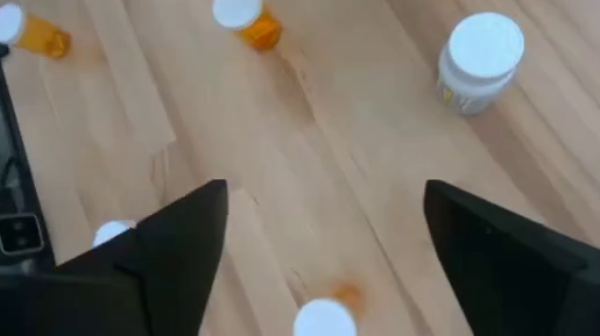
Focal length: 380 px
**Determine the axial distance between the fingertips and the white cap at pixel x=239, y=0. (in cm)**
24.5 cm

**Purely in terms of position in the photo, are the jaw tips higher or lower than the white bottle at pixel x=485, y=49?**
lower

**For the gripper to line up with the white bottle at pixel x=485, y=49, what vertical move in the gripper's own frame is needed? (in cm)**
2.0 cm up

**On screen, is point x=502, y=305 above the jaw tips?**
no

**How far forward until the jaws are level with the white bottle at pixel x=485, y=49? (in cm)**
14.1 cm

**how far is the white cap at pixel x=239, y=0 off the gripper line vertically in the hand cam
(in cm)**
4.5 cm up

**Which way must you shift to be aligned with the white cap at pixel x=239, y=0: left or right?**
left

